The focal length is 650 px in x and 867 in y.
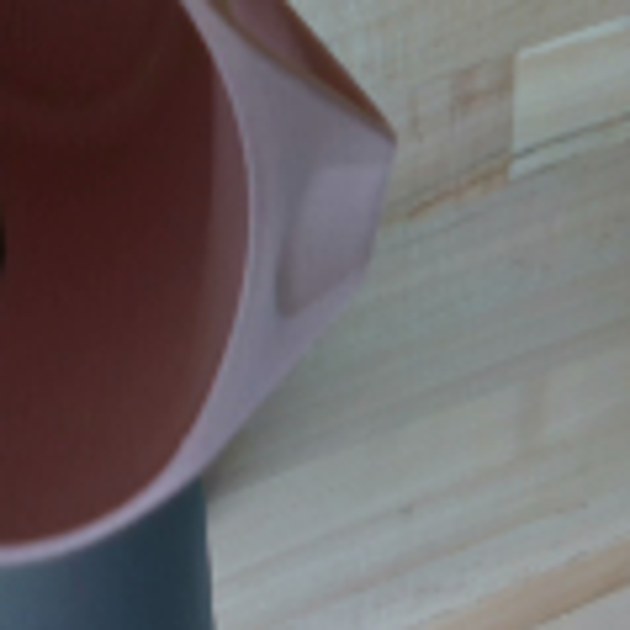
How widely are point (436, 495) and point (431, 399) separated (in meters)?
0.04

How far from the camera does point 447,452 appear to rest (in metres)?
0.27

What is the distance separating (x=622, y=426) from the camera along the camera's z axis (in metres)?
0.29

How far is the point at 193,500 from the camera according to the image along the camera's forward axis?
8.50 inches

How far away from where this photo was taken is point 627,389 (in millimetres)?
280

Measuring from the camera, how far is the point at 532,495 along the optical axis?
0.979 ft

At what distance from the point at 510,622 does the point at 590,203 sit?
18.6cm

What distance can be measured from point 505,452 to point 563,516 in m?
0.06

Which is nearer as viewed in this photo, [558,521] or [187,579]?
[187,579]

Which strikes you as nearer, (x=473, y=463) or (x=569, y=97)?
(x=569, y=97)

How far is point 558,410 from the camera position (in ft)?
0.91

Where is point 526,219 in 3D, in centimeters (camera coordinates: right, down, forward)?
(7.4, -2.5, 22.8)

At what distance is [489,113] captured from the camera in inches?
8.11

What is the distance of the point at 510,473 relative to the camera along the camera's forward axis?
0.946 ft

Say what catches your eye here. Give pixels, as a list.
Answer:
- pink cup (145, 267)

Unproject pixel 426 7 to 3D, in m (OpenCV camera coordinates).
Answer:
(0.032, -0.066, 0.187)

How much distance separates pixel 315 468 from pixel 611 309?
4.94 inches
